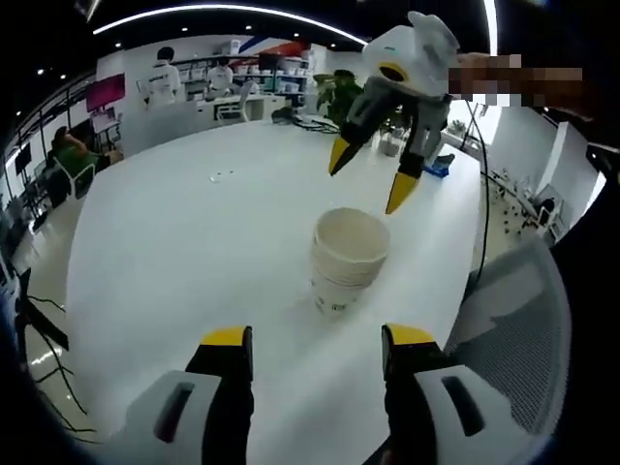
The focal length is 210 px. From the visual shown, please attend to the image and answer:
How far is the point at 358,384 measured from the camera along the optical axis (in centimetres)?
18.0

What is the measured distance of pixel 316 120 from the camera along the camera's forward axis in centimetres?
114.6

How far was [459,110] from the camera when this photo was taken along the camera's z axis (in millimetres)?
3481

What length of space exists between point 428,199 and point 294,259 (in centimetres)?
44.0

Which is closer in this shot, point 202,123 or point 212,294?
point 212,294

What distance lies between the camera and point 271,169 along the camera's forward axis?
54.1 centimetres

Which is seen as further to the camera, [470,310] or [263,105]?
[263,105]

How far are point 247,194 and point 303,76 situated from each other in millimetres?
6123

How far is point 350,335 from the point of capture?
227 millimetres

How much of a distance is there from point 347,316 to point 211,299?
0.182 metres

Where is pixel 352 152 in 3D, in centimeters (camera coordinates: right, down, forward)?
(4.4, -9.5, 23.1)

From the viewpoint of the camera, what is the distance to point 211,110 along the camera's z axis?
2.129 m

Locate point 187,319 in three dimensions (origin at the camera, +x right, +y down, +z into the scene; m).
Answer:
(-0.166, 0.114, 0.210)

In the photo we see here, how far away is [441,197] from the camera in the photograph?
1.810 ft

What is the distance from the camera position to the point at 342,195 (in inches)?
18.59

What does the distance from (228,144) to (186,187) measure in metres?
0.330

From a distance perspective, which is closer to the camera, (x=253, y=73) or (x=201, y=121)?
(x=201, y=121)
